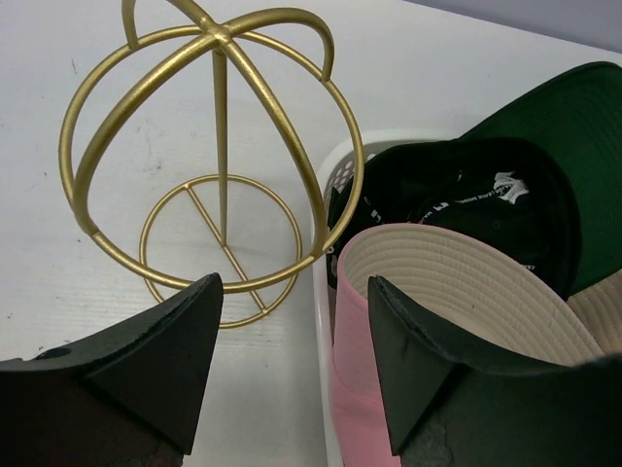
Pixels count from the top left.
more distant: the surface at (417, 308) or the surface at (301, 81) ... the surface at (301, 81)
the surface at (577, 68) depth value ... 253 millimetres
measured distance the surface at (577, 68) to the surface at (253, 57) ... 303 millimetres
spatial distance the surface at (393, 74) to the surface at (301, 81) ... 114 millimetres
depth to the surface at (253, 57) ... 416 millimetres
